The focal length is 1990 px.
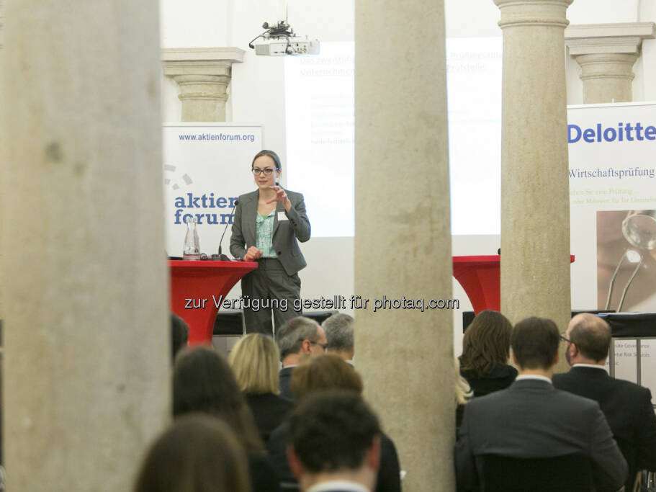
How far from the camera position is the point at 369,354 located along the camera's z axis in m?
7.15

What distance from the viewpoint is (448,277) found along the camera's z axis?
7229mm

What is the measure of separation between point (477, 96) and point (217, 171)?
2.63 m

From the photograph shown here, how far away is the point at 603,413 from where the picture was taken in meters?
6.84

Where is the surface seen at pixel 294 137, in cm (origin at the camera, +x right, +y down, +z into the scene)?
(-32, -102, 1874)

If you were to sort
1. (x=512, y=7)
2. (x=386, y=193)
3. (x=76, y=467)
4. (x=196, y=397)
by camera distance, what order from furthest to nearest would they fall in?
(x=512, y=7)
(x=386, y=193)
(x=196, y=397)
(x=76, y=467)

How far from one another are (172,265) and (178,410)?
18.8ft

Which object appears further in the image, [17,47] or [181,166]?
[181,166]

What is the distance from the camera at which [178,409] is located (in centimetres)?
465

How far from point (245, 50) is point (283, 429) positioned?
14.3m

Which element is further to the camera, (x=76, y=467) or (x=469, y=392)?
(x=469, y=392)

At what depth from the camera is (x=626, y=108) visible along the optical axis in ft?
52.1

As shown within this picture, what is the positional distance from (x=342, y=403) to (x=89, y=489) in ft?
2.09

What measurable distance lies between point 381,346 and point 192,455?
432cm

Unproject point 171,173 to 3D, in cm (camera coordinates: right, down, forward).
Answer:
(-138, -63, 1749)

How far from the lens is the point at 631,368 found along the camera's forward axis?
622 inches

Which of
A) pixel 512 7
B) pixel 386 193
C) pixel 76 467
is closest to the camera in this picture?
pixel 76 467

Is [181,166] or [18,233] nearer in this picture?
[18,233]

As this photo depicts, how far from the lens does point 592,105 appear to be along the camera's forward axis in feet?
52.7

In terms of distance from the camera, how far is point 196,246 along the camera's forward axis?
12375 millimetres

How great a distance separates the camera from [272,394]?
6478mm

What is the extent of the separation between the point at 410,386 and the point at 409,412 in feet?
0.33

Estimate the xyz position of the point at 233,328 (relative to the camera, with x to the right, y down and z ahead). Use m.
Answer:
(-0.66, 0.57, 13.93)
